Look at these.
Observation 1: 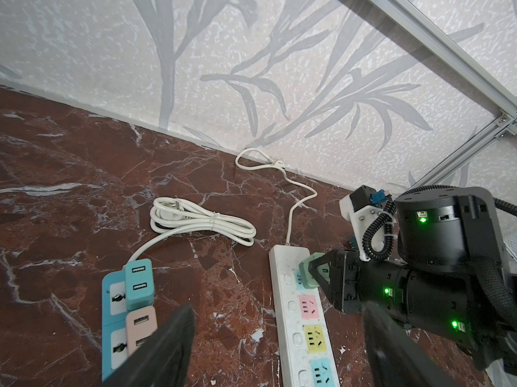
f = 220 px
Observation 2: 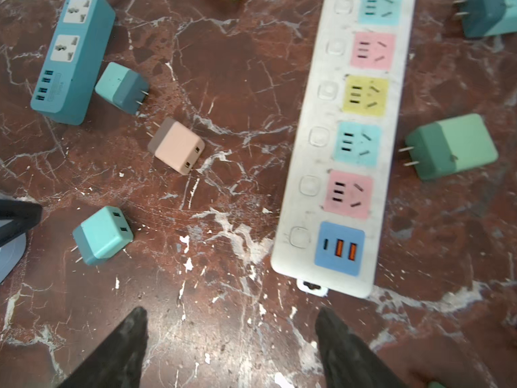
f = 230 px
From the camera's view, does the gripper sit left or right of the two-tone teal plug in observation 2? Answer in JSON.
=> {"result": "left"}
